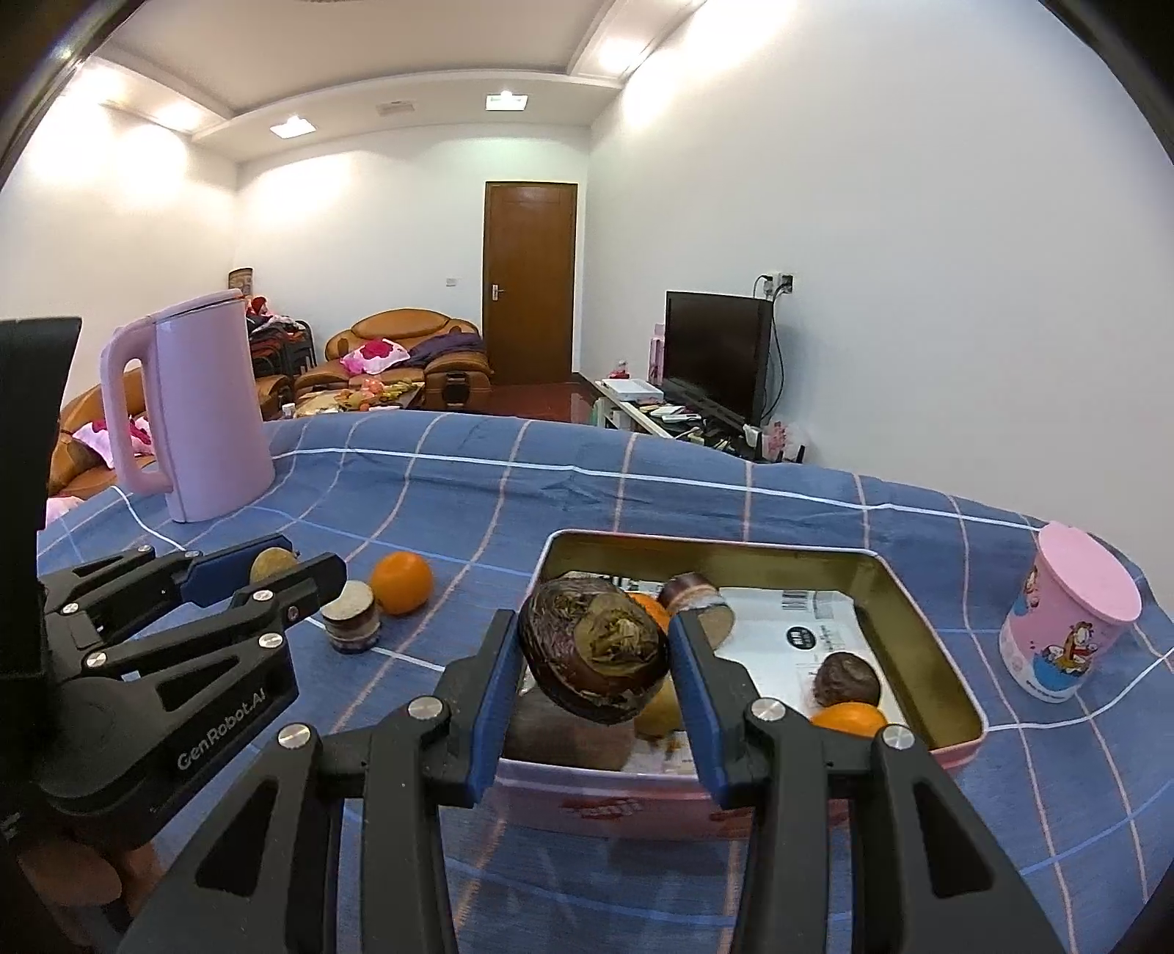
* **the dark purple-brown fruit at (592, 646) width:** 0.04 metres
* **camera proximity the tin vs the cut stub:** the tin
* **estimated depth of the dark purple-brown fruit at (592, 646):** 0.10 metres
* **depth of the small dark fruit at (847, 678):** 0.18 metres
